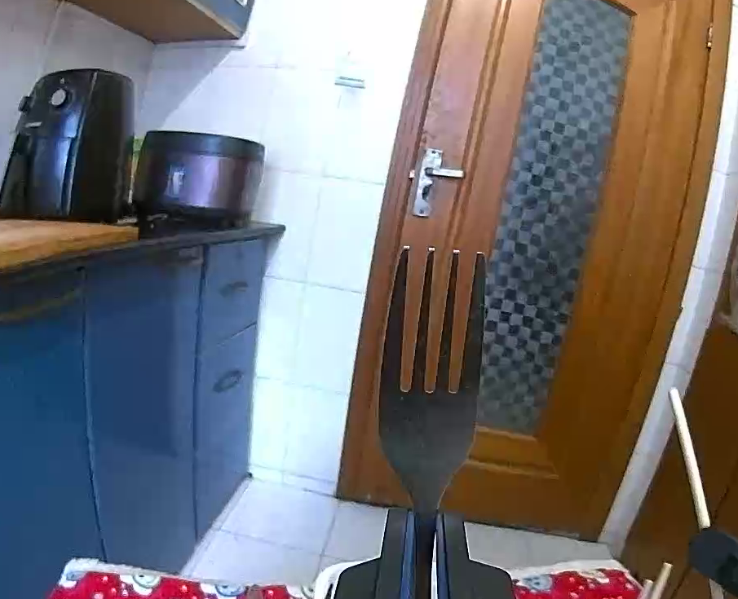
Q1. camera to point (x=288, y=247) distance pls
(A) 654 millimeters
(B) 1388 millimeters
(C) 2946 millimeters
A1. B

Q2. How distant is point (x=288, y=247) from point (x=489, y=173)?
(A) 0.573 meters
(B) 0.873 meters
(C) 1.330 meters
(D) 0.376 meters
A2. A

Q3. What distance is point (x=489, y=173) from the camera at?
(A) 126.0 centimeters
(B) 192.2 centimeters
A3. A

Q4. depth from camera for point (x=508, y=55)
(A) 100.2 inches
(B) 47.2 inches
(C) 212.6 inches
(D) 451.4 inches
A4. B

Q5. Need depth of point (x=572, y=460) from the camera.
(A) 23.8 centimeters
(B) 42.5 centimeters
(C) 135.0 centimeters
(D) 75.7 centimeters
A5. C

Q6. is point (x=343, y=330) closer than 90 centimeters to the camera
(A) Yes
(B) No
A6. B

